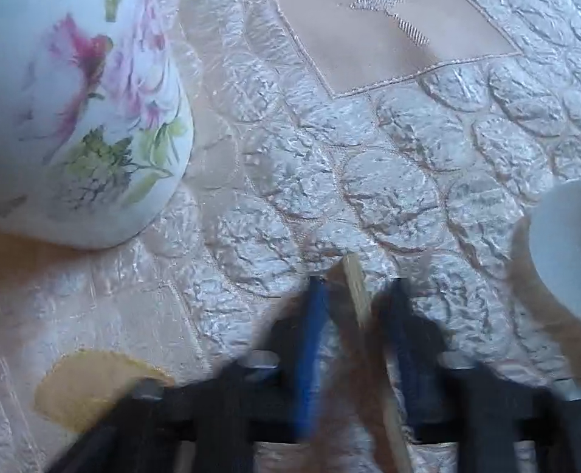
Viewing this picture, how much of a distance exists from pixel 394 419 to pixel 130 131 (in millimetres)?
122

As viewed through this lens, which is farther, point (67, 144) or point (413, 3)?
point (413, 3)

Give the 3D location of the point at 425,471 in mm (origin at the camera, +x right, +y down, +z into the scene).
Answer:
(41, 81, 103)

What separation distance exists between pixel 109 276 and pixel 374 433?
11.5 cm

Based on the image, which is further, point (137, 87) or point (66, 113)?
point (137, 87)

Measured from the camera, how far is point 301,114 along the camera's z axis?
14.6 centimetres

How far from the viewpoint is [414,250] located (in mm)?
125

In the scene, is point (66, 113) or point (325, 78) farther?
point (325, 78)

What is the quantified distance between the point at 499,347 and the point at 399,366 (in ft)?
0.172

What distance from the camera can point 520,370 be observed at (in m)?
0.108

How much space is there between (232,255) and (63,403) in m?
0.101

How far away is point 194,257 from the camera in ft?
0.452

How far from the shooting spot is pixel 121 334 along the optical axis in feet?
0.435

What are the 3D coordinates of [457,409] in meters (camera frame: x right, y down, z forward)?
(0.034, 0.038, 0.068)

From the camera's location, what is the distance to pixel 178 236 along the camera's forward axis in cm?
14.1

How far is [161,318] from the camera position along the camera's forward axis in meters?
0.133

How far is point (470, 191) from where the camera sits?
12.8 cm

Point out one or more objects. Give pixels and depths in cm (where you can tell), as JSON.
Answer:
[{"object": "white floral cup", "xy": [54, 78], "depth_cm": 6.4}, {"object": "flat wooden chopstick", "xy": [394, 413]}]
